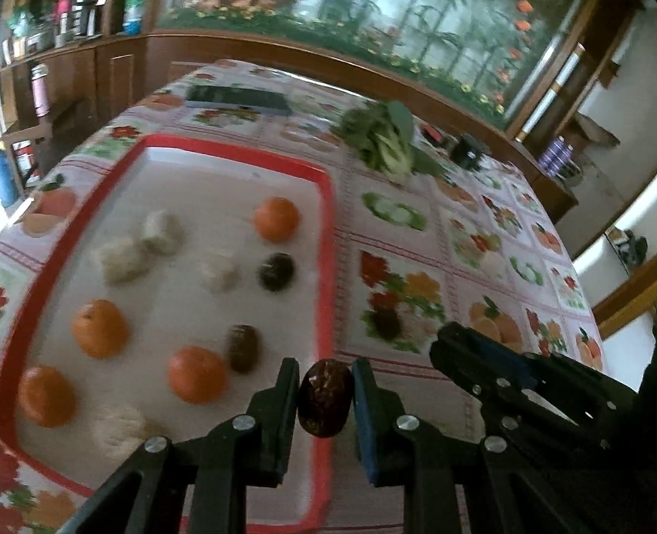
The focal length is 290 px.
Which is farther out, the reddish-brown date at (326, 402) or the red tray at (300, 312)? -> the red tray
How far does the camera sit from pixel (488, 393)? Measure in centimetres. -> approx. 10.6 centimetres
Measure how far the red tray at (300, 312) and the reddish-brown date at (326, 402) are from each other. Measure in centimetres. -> approx. 10.8 centimetres
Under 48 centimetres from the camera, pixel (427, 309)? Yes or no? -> yes
